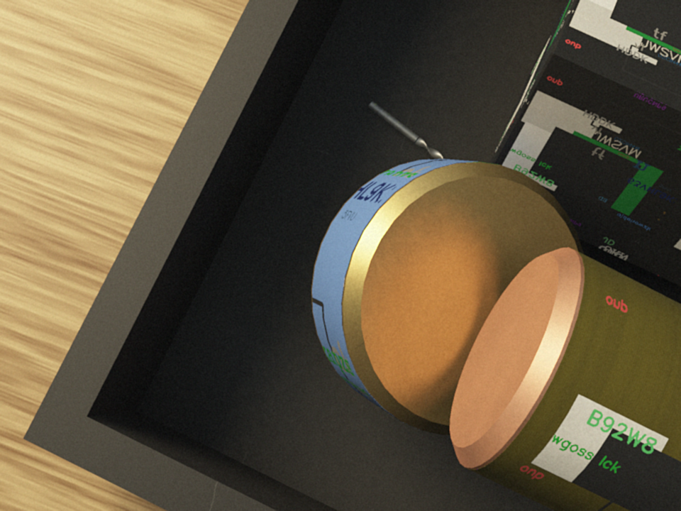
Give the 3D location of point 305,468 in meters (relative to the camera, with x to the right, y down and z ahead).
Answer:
(-0.013, 0.078, 0.360)

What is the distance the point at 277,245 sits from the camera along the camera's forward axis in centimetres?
37.1

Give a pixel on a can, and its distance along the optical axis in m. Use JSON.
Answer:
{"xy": [425, 277], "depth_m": 0.293}

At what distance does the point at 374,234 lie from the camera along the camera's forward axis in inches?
11.29

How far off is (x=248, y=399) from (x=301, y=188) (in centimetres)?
8.1

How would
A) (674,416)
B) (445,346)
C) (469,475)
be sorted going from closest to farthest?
(674,416) < (445,346) < (469,475)

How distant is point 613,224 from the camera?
32.7cm

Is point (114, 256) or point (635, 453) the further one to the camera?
point (114, 256)

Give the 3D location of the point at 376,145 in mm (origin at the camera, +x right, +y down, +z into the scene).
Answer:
(14, -42, 376)

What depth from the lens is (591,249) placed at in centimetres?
37.1

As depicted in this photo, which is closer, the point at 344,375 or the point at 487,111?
the point at 344,375

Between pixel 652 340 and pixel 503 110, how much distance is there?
0.154 metres

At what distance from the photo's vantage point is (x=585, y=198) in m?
0.323

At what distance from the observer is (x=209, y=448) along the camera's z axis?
1.169 ft

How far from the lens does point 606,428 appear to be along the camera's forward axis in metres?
0.240

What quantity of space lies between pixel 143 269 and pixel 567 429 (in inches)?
5.26

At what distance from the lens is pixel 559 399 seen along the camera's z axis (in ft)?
0.781

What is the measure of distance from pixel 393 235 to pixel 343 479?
114 millimetres
